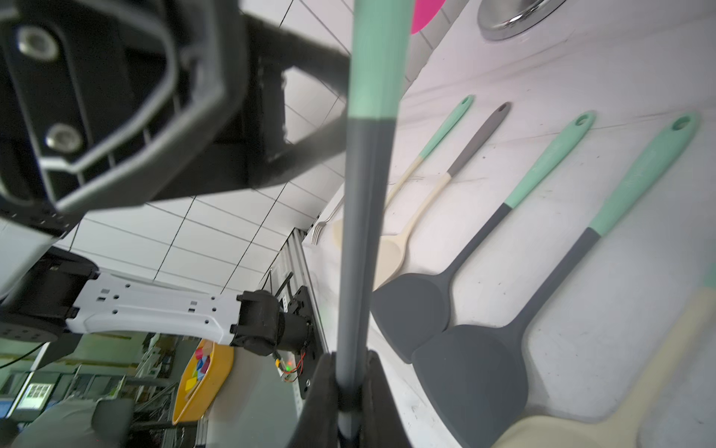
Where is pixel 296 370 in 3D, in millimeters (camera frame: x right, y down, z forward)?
(-97, 258, 472)

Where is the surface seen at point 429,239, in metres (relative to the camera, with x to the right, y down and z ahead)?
(0.118, 0.021, 0.363)

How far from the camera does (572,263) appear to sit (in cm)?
22.6

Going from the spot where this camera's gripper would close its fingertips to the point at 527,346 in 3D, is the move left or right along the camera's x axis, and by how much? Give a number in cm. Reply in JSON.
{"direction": "right", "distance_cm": 16.9}

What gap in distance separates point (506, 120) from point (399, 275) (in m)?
0.244

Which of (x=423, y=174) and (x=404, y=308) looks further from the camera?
(x=423, y=174)

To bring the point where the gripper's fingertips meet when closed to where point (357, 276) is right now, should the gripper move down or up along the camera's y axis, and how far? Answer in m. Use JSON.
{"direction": "up", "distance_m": 0.038}

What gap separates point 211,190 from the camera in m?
0.115

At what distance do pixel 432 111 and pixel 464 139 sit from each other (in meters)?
0.112

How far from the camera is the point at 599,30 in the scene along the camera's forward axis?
0.940ft

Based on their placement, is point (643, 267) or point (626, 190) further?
point (626, 190)

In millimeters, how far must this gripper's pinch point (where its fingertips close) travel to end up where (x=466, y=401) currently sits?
205

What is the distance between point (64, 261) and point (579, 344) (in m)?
0.547

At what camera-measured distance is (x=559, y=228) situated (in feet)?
0.813

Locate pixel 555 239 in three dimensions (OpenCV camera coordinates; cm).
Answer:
(20.5, 1.5, 24.7)

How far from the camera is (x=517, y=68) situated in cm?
35.4

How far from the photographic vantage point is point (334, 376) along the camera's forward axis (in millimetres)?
78

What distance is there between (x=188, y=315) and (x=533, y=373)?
0.426m

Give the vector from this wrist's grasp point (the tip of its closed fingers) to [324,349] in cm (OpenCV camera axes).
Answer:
(-4.2, 15.7, 34.8)

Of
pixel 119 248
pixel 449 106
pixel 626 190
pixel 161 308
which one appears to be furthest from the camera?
pixel 119 248

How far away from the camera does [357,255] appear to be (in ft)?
0.205

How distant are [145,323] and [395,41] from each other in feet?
1.436

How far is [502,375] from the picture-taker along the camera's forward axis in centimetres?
23.0

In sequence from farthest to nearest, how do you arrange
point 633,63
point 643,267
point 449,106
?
point 449,106, point 633,63, point 643,267

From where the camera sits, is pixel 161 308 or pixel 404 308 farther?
pixel 161 308

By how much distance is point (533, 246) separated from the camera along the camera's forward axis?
0.849 ft

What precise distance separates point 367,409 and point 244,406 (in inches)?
26.68
